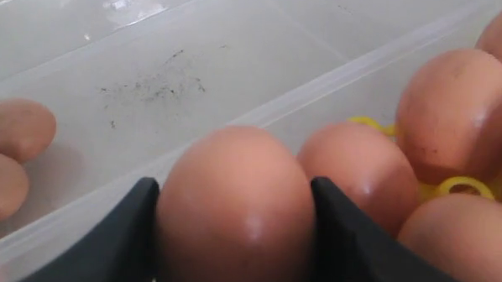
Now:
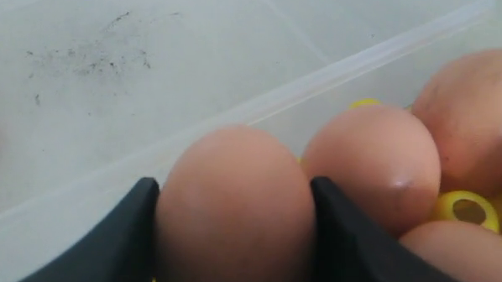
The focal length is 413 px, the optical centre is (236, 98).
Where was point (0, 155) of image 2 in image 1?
[85, 169]
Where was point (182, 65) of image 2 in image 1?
[232, 86]
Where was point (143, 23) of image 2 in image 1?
[195, 57]
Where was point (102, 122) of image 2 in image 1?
[168, 136]
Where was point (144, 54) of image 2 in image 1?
[199, 81]
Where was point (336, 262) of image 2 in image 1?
on the gripper
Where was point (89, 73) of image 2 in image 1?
[153, 100]
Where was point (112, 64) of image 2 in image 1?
[172, 91]
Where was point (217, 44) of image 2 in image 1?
[262, 67]
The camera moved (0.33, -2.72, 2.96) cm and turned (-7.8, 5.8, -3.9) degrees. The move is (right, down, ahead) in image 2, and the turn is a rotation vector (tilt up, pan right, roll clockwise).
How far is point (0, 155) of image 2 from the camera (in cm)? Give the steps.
Same point in image 1: (85, 169)
Lens distortion: small
With the camera's turn undone = (85, 169) rotated by (7.8, -5.8, 3.9) degrees = (35, 102)
Shift in y = 102 − 155 = -53 px
Pixels from centre = 102 − 98 = 4 px
Depth = (focal length × move down − pixels from centre × move ahead) ÷ shift = (413 × (-2.72) − 4 × 2.96) ÷ (-53) = (-1123.36 − 11.84) ÷ (-53) = -1135.2 ÷ (-53) = 21.4 cm
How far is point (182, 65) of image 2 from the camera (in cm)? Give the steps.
Same point in image 1: (232, 86)
Lens distortion: small
With the camera's turn undone = (232, 86) rotated by (7.8, -5.8, 3.9) degrees = (192, 27)
Shift in y = 27 − 65 = -38 px
Pixels from centre = 27 − 98 = -71 px
Depth = (focal length × move down − pixels from centre × move ahead) ÷ shift = (413 × (-2.72) − (-71) × 2.96) ÷ (-38) = (-1123.36 − (-210.16)) ÷ (-38) = -913.2 ÷ (-38) = 24.0 cm
